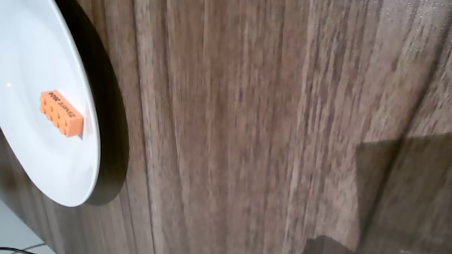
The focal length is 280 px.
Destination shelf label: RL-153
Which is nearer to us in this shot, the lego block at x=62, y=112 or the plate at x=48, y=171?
The lego block
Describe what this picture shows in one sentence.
An orange toy block sits on a white plate at the left of a brown wood-grain surface, with shadows falling across it.
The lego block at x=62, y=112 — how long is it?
Approximately 0.042 m
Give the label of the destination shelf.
The destination shelf label is RL-153.
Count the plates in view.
One plate.
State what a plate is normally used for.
Serving or holding food.
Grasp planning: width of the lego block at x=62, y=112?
Approximately 0.020 m
